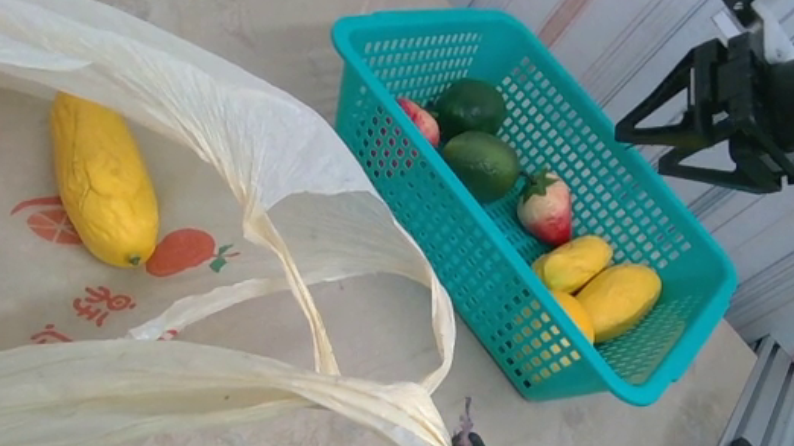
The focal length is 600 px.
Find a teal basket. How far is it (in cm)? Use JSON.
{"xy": [399, 54], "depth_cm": 50.7}
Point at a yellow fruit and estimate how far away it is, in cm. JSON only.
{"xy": [107, 195], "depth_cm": 33.2}
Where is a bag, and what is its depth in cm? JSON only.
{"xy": [269, 210], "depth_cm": 30.4}
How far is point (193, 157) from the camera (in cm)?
42.7
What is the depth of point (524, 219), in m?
0.56
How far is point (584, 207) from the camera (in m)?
0.60
